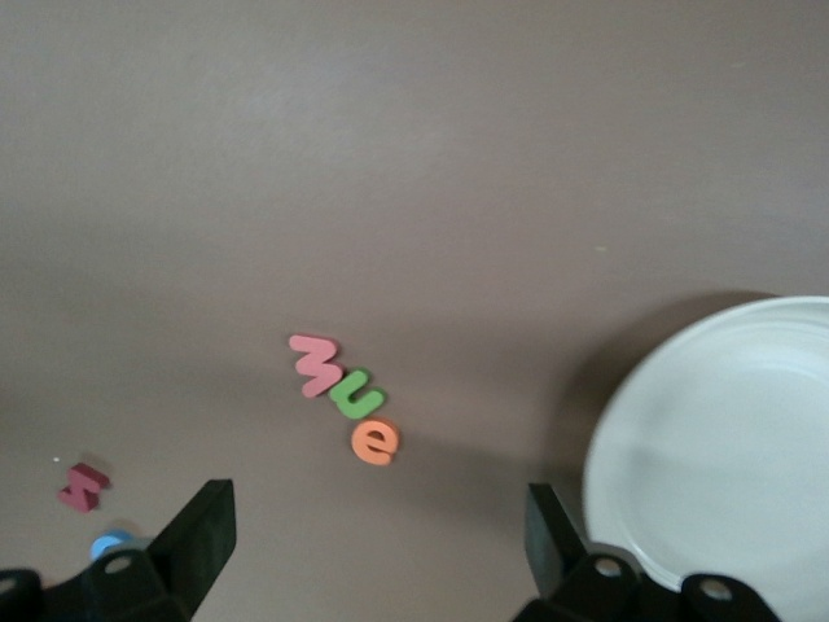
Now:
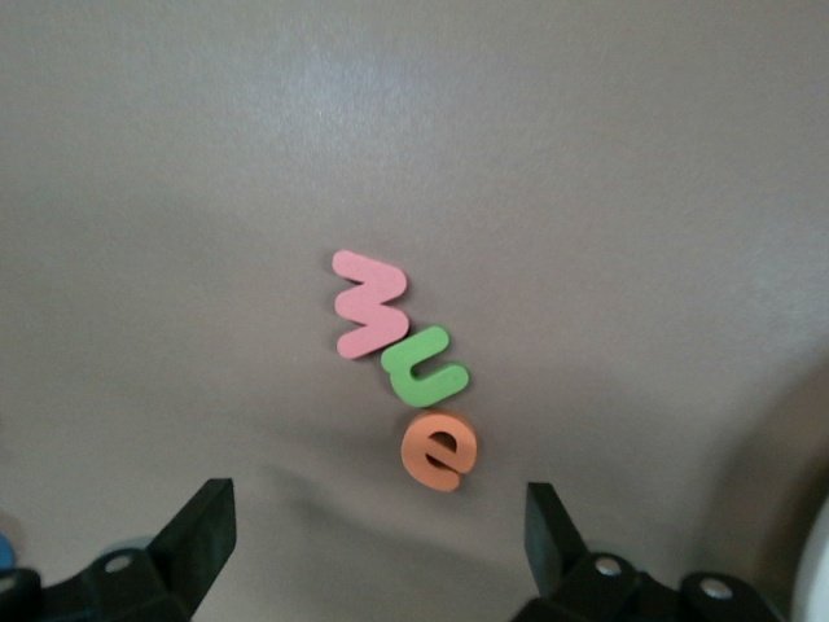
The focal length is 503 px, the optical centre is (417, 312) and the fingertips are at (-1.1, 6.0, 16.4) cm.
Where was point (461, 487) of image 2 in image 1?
[392, 461]
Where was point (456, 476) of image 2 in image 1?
[388, 455]
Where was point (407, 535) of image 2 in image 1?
[367, 494]
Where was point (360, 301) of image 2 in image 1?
[310, 363]
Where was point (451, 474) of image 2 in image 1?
[384, 455]
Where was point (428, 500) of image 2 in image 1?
[374, 472]
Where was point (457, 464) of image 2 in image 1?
[387, 448]
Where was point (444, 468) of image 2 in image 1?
[380, 451]
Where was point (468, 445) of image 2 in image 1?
[391, 436]
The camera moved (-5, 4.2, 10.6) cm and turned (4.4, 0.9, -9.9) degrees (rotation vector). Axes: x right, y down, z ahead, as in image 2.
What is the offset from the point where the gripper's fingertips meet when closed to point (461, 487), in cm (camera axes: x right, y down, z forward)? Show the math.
Match in image 1: (392, 461)
Lens distortion: small
Without the rotation = (392, 461) rotated by (-4.4, -0.9, 9.9) degrees = (354, 497)
Parallax in x = 354 - 461 = -107 px
Pixels from centre = 354 - 417 = -63 px
Depth = (focal length × move right - pixels from centre × move ahead) / parallax = (503 × (-5) - (-63) × 10.6) / (-107) = (-2515 - (-667.8)) / (-107) = -1847.2 / (-107) = 17.3 cm
Right of the camera = (x - centre x) × depth / focal length = (461 - 417) × 17.3 / 503 = 1.5 cm
Down from the camera = (y - centre y) × depth / focal length = (487 - 312) × 17.3 / 503 = 6.0 cm
Offset = (right, down, depth) - fingertips = (1.5, 6.0, 17.3) - (-1.1, 6.0, 16.4) = (2.6, 0.0, 0.9) cm
Between the fingers? maybe
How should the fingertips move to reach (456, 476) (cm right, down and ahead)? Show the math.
Match in image 1: (388, 455)
Lens distortion: small
Without the rotation = (388, 455) rotated by (-4.4, -0.9, 9.9) degrees = (351, 490)
Parallax in x = 351 - 456 = -105 px
Pixels from centre = 351 - 417 = -66 px
Depth = (focal length × move right - pixels from centre × move ahead) / parallax = (503 × (-5) - (-66) × 10.6) / (-105) = (-2515 - (-699.6)) / (-105) = -1815.4 / (-105) = 17.3 cm
Right of the camera = (x - centre x) × depth / focal length = (456 - 417) × 17.3 / 503 = 1.3 cm
Down from the camera = (y - centre y) × depth / focal length = (476 - 312) × 17.3 / 503 = 5.6 cm
Offset = (right, down, depth) - fingertips = (1.3, 5.6, 17.3) - (-1.1, 6.0, 16.4) = (2.4, -0.4, 0.9) cm
Between the fingers? maybe
